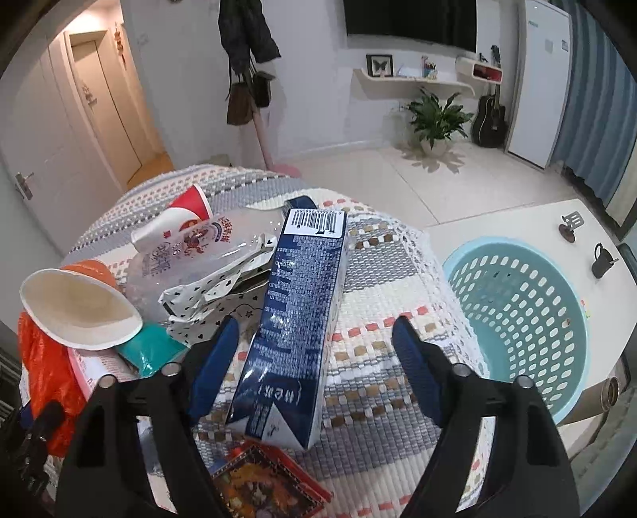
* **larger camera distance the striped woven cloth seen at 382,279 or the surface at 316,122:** surface at 316,122
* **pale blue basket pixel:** 517,302
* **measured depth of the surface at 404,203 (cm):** 133.8
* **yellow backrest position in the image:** Not found
